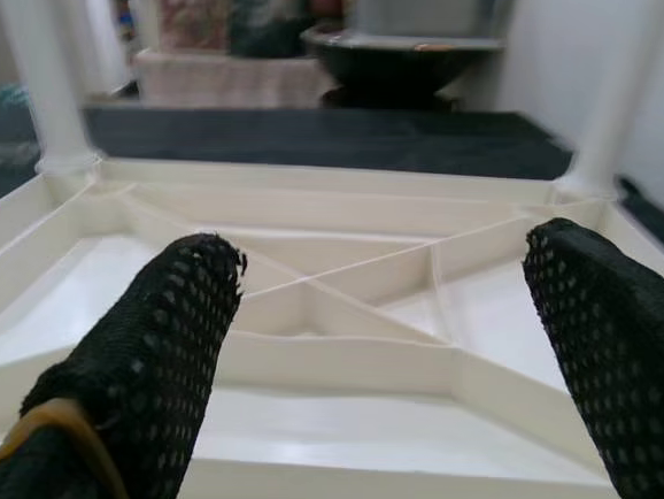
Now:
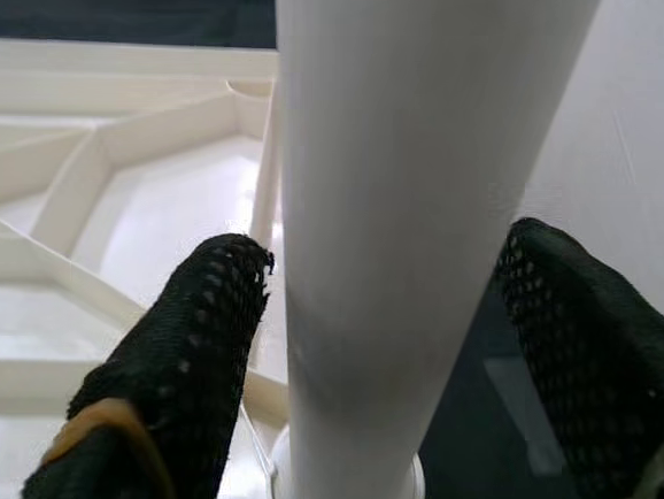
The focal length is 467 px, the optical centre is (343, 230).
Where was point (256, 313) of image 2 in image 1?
on the gripper
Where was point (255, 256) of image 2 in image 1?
on the gripper
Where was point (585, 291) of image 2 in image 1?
on the gripper
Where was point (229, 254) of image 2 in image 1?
on the gripper
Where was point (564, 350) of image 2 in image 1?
on the gripper
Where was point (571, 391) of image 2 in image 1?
on the gripper
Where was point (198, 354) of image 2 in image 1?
on the gripper
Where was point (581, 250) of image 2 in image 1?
on the gripper
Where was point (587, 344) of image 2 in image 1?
on the gripper
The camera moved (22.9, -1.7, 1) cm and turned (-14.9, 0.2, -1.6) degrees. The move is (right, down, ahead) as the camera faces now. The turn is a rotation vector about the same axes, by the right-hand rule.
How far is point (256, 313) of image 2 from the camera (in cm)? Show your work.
Same point in image 1: it moves with the camera, so can't triangulate
Estimated depth ≈ 8.2 cm
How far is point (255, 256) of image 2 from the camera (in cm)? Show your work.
Same point in image 1: it moves with the camera, so can't triangulate
Estimated depth ≈ 8.5 cm
